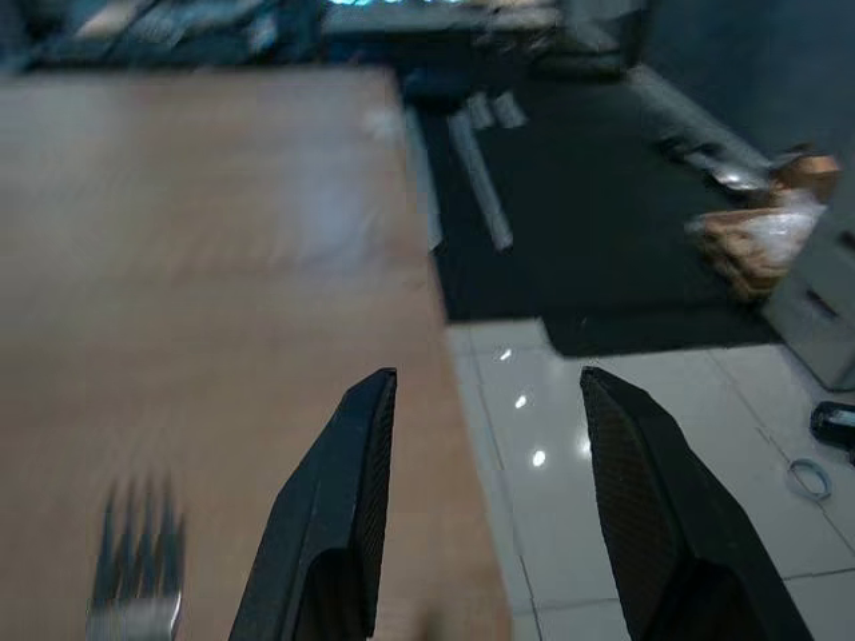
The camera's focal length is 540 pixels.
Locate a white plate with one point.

Not in frame

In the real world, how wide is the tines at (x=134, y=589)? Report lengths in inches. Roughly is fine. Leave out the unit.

1

